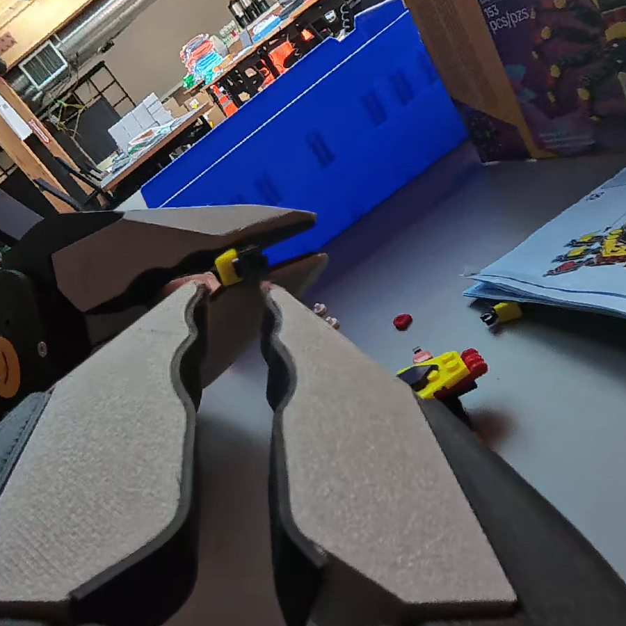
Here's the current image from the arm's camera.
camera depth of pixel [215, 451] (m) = 0.300
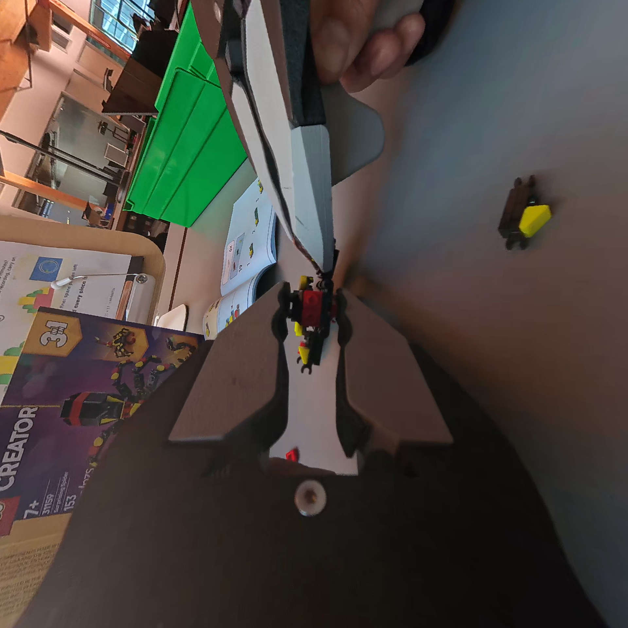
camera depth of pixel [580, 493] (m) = 0.075
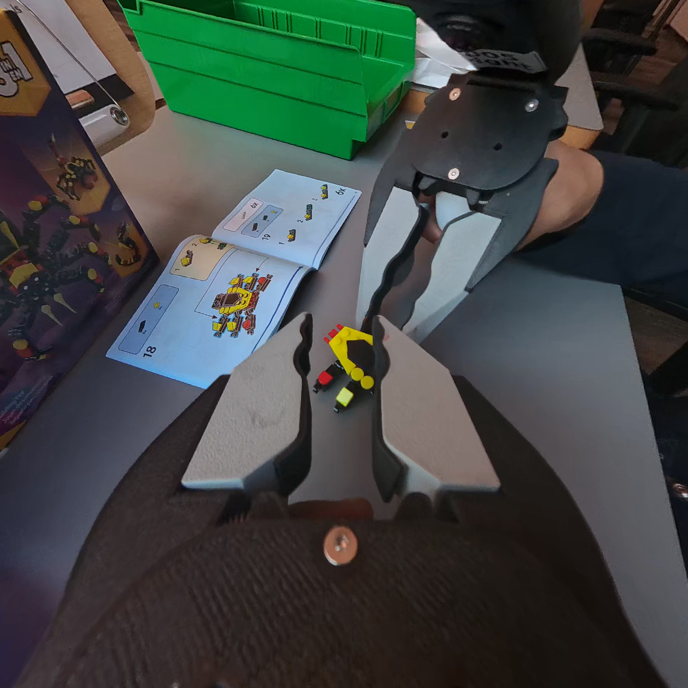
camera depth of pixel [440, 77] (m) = 0.416
